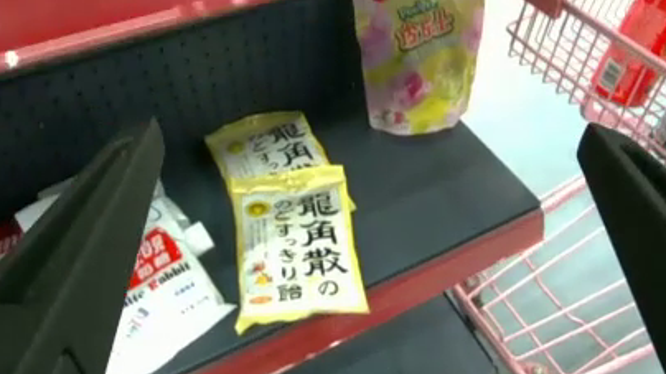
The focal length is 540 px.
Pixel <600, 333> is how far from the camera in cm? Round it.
108 centimetres

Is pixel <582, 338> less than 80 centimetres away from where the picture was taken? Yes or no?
No

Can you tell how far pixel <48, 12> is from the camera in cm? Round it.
21 centimetres

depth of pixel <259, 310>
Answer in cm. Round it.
53 centimetres

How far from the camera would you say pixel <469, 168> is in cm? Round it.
68 centimetres

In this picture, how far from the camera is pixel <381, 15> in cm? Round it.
63 centimetres

